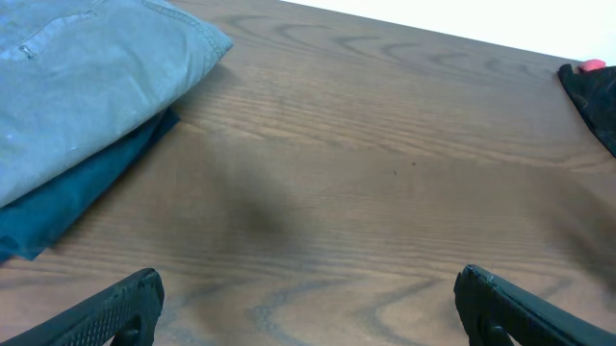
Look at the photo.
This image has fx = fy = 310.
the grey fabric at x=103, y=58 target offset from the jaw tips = left: 7.5 in, up: 1.7 in, forward: 9.2 in
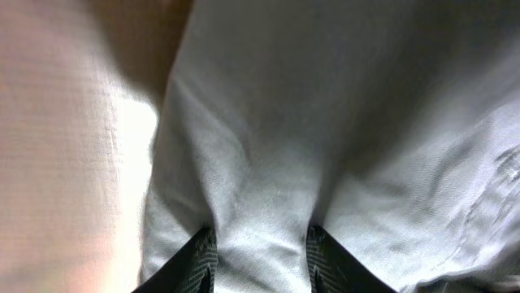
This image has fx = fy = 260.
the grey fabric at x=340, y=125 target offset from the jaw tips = right: 1.2 in, up: 1.4 in, forward: 0.9 in
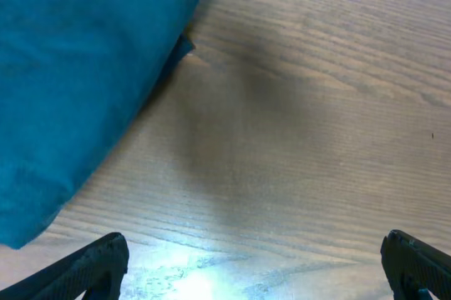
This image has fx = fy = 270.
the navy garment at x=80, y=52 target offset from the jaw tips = left: 4.7 in, up: 2.0 in, forward: 4.9 in
